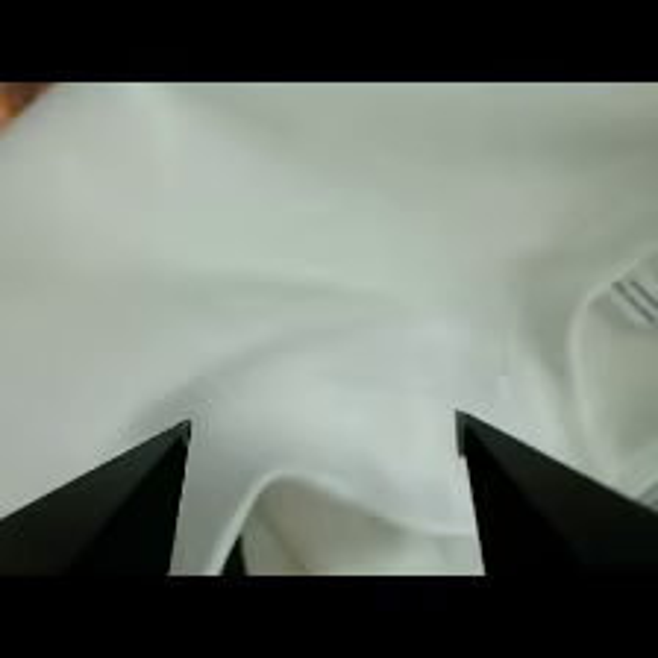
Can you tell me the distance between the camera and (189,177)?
0.287 metres

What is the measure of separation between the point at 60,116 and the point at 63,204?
0.033 meters

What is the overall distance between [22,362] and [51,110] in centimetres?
9.6

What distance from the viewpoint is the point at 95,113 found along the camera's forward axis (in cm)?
27.0

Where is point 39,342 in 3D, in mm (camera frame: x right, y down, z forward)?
(-103, 1, 271)

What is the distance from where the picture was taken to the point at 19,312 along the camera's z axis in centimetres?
26.9

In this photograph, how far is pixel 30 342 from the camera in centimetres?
27.0

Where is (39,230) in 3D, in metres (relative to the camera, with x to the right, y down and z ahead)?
(-0.102, -0.042, 0.270)

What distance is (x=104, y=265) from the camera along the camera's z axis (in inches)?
10.98

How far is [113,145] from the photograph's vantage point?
27.4 centimetres

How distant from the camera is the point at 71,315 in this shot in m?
0.275

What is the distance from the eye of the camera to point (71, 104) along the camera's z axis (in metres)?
0.267

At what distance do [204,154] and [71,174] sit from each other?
53 millimetres

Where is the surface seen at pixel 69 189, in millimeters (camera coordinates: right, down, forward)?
(-92, -58, 271)

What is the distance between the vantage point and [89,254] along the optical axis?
10.89 inches
